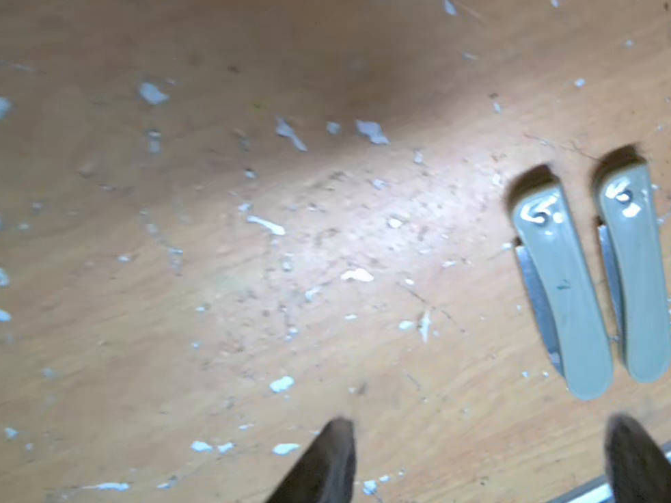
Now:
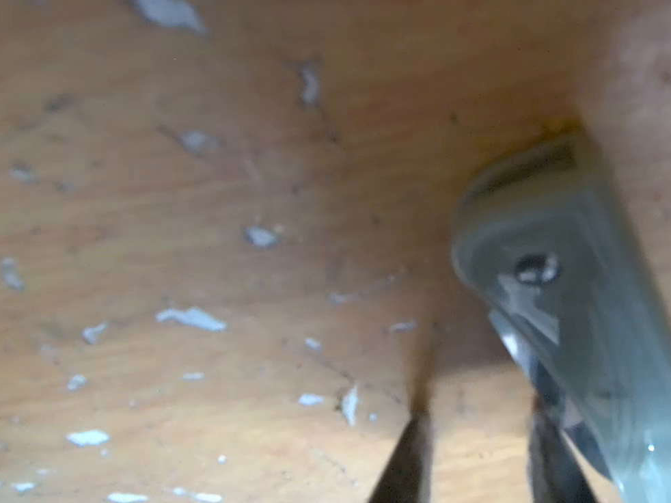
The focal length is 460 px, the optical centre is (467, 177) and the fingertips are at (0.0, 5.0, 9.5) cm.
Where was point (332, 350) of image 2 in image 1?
[417, 284]
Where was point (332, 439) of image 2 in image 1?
[413, 356]
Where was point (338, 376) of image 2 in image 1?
[420, 303]
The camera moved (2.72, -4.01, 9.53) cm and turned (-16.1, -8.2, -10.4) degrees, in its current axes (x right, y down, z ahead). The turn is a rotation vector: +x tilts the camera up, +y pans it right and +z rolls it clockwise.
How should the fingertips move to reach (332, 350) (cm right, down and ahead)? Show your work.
Same point in image 1: (417, 284)
Lens distortion: small
Without the rotation = (417, 284) rotated by (16.1, 8.2, 10.4) degrees = (477, 149)
Shift in y = 149 - 350 = -201 px
Pixels from centre = 149 - 177 = -28 px
Depth = (focal length × move down - pixels from centre × move ahead) / shift = (460 × (-4.01) - (-28) × 9.53) / (-201) = (-1844.6 - (-266.84)) / (-201) = -1577.76 / (-201) = 7.8 cm
Right of the camera = (x - centre x) × depth / focal length = (332 - 467) × 7.8 / 460 = -2.3 cm
Down from the camera = (y - centre y) × depth / focal length = (350 - 177) × 7.8 / 460 = 2.9 cm
From the fingertips = (right, down, depth) - fingertips = (-2.3, 2.9, 7.8) - (0.0, 5.0, 9.5) = (-2.3, -2.1, -1.7) cm
Between the fingers? no
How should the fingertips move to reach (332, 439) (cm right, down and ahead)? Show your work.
Same point in image 1: (413, 356)
Lens distortion: small
Without the rotation = (413, 356) rotated by (16.1, 8.2, 10.4) degrees = (463, 212)
Shift in y = 212 - 439 = -227 px
Pixels from centre = 212 - 177 = 35 px
Depth = (focal length × move down - pixels from centre × move ahead) / shift = (460 × (-4.01) - 35 × 9.53) / (-227) = (-1844.6 - 333.55) / (-227) = -2178.15 / (-227) = 9.6 cm
Right of the camera ≈ -2.8 cm
Down from the camera ≈ 5.1 cm
From the fingertips = (right, down, depth) - fingertips = (-2.8, 5.1, 9.6) - (0.0, 5.0, 9.5) = (-2.8, 0.1, 0.1) cm
Between the fingers? maybe
